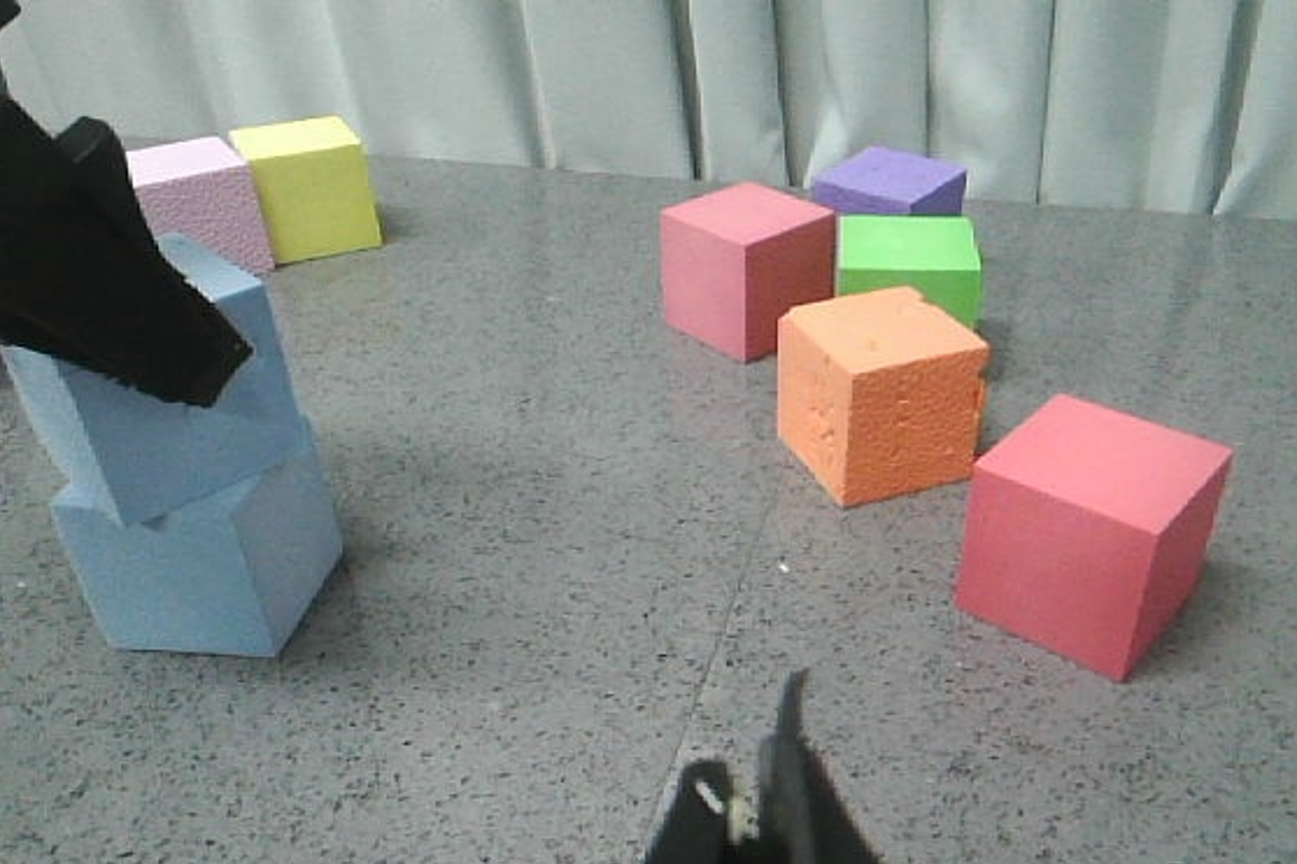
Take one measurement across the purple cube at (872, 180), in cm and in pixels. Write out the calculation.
True span ≈ 7.7 cm
Endpoints: (816, 179), (965, 182)
Span in the image = √((965 - 816)² + (182 - 179)²) = 149 px
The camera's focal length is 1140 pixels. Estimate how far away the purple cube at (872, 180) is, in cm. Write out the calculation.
Depth = focal length × true span / span in the image = 1140 × 7.7 / 149 = 58.9 cm
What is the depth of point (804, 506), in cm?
45.4
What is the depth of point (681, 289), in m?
0.566
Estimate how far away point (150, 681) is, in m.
0.377
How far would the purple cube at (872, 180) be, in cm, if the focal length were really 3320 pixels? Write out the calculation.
Depth = focal length × true span / span in the image = 3320 × 7.7 / 149 = 171.6 cm
